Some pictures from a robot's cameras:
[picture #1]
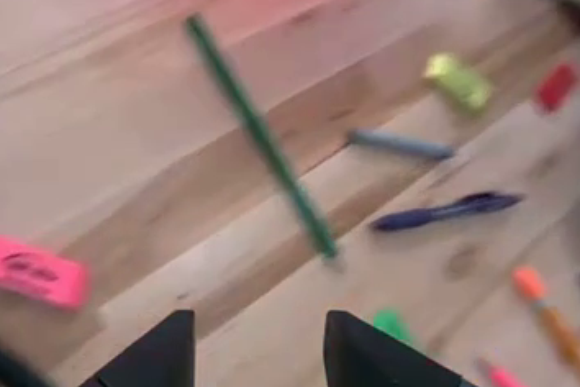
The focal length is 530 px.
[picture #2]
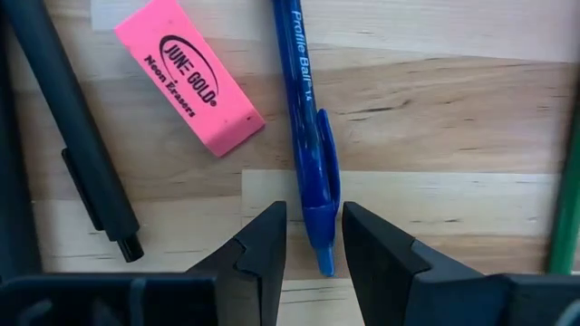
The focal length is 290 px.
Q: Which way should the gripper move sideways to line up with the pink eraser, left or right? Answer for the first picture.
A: left
